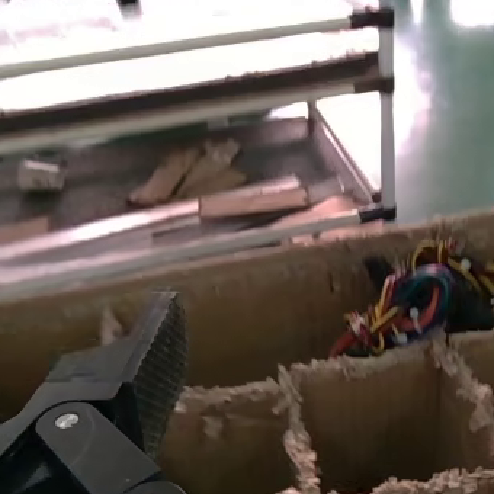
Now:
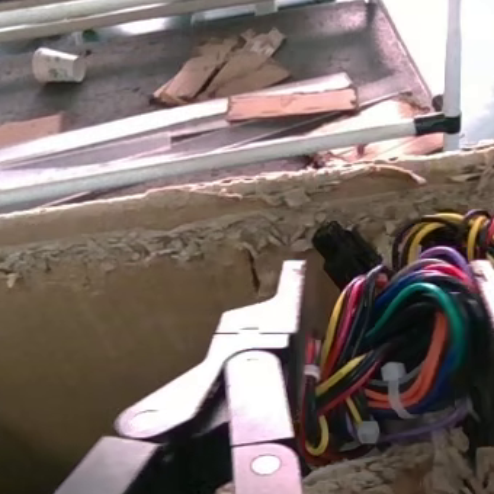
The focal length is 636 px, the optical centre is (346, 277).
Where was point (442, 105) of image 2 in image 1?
[380, 199]
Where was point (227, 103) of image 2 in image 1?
[197, 204]
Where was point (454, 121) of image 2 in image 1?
[391, 211]
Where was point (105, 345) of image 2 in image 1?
[251, 328]
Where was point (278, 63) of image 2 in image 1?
[236, 169]
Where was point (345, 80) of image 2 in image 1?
[296, 181]
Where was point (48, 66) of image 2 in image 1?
[32, 177]
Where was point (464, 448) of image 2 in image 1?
[443, 337]
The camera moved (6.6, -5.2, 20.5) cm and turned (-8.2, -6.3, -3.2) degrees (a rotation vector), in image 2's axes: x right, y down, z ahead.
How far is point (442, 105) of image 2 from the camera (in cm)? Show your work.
In image 1: (380, 199)
Lens distortion: small
Without the rotation = (380, 199) rotated by (8.2, 6.3, 3.2) degrees = (460, 107)
Disparity in x = 460 - 442 = 18 px
Pixels from centre = 460 - 346 = 114 px
Depth = (focal length * move right - pixels from centre * move ahead) / disparity = (636 * 6.6 - 114 * 20.5) / 18 = (4197.6 - 2337) / 18 = 1860.6 / 18 = 103.4 cm
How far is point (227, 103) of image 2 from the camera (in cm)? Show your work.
In image 1: (197, 204)
Lens distortion: small
Without the rotation = (197, 204) rotated by (8.2, 6.3, 3.2) degrees = (273, 105)
Disparity in x = 273 - 227 = 46 px
Pixels from centre = 273 - 346 = -73 px
Depth = (focal length * move right - pixels from centre * move ahead) / disparity = (636 * 6.6 - (-73) * 20.5) / 46 = (4197.6 - (-1496.5)) / 46 = 5694.1 / 46 = 123.8 cm
